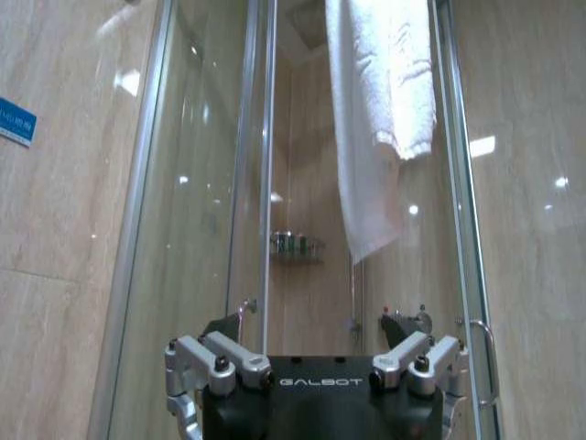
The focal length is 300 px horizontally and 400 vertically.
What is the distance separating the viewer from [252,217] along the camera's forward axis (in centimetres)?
63.4

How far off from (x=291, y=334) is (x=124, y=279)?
2.639ft

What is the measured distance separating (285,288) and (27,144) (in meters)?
1.038

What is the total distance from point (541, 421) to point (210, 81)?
1.300 metres

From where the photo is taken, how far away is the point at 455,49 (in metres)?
0.959

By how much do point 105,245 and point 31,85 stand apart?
1.031 feet

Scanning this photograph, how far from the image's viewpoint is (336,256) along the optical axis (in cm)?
137.7

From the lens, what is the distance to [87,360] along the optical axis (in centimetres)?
72.3

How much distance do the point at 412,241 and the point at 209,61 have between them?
91.7 centimetres

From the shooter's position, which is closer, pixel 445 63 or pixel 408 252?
pixel 445 63

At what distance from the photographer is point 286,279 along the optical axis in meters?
1.474

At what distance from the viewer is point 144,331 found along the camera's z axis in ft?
2.566

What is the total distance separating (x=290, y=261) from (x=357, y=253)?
2.893 feet

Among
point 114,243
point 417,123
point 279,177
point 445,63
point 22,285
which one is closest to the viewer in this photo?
point 417,123

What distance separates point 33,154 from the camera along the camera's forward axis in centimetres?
67.6

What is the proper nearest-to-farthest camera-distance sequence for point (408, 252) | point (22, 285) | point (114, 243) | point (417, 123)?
point (417, 123)
point (22, 285)
point (114, 243)
point (408, 252)

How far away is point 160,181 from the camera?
0.874 m

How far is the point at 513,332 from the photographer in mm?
996

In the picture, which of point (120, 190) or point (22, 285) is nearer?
point (22, 285)

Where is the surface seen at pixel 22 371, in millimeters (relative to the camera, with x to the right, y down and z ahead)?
(-571, 229, 623)

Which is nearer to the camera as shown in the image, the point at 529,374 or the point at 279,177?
the point at 529,374

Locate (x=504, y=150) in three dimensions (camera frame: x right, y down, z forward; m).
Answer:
(0.776, -0.206, 1.118)

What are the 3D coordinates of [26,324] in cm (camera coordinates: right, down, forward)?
(-57.6, 16.0, 63.5)
